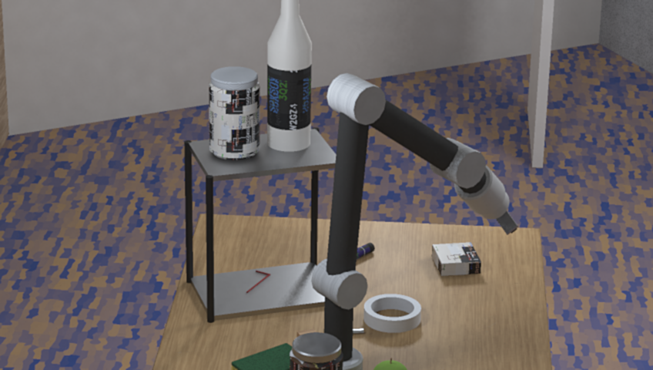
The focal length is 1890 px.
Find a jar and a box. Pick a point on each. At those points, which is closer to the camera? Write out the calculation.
Jar: pixel (316, 352), depth ≈ 293.4 cm
Box: pixel (456, 259), depth ≈ 348.0 cm
Depths: 293.4 < 348.0
Answer: jar
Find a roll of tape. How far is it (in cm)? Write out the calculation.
Location: (390, 321)
Opposite edges: (364, 313), (420, 313)
Span in pixels = 420 - 364 = 56 px
Actual span ≈ 9.8 cm
Distance from the camera = focal length * actual span / span in pixels = 1890 * 9.8 / 56 = 330.8 cm
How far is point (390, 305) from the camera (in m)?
3.349
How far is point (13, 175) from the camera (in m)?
5.651
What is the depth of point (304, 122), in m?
3.282
